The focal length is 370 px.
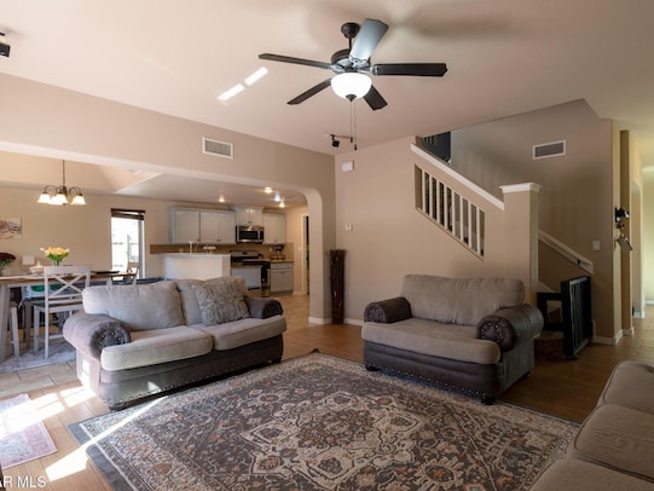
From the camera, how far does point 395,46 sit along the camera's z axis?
276 centimetres

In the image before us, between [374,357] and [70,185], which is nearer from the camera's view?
[374,357]

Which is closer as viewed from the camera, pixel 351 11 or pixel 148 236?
pixel 351 11

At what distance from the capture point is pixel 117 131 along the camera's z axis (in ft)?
12.7

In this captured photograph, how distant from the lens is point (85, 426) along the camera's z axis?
2659 mm

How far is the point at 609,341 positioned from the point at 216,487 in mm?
4791

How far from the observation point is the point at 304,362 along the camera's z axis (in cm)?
388

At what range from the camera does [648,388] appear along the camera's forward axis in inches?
68.1

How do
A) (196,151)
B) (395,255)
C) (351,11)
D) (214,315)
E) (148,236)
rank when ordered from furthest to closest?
1. (148,236)
2. (395,255)
3. (196,151)
4. (214,315)
5. (351,11)

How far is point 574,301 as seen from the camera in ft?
13.0

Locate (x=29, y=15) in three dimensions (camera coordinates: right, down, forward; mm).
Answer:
(-1910, -1484, 2494)

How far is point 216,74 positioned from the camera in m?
3.25

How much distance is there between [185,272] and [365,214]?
14.0 feet

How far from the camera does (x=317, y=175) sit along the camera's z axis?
19.0ft

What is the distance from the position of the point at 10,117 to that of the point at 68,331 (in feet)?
6.27

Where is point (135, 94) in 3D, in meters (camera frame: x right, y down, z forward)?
(-1.85, -1.46, 3.69)

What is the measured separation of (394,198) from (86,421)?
13.7 ft

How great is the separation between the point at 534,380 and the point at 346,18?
337cm

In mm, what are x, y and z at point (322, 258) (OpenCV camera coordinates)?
(-64, 206, 5881)

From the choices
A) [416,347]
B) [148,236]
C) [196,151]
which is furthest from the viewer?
[148,236]

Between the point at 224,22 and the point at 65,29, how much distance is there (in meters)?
1.10

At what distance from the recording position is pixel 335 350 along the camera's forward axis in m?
4.36
